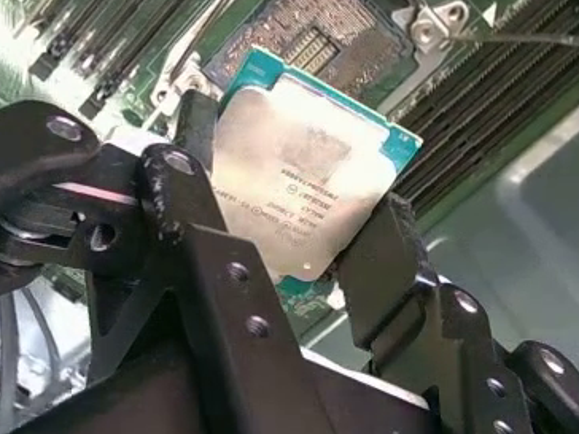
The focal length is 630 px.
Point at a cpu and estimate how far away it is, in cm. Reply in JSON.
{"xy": [301, 172], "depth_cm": 14.1}
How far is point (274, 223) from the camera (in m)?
0.147
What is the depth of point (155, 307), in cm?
9.1
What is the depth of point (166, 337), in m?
0.091
